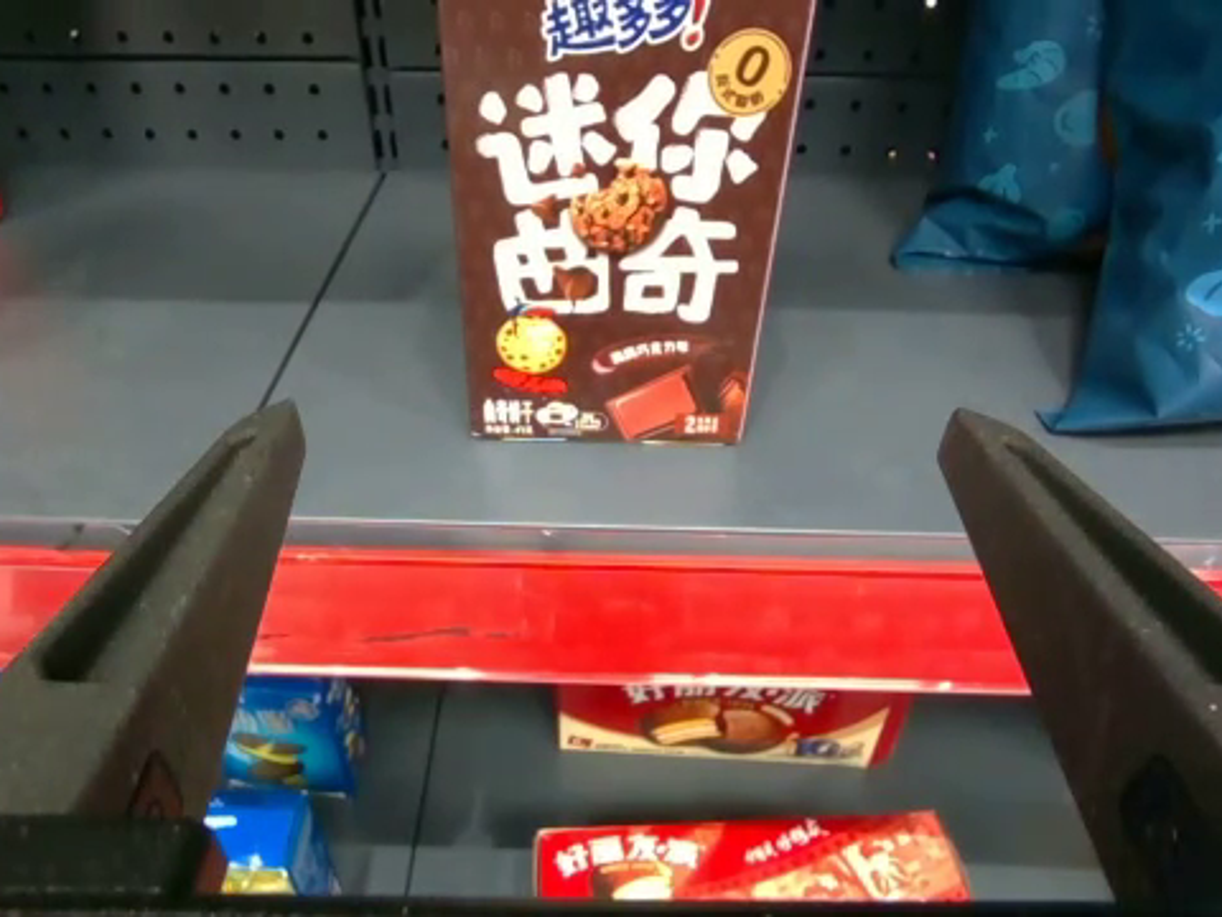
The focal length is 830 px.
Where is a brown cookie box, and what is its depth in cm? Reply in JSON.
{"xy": [619, 217], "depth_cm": 24.6}
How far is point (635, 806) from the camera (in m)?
0.607
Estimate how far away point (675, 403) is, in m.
0.289
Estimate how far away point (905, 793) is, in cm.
61.7
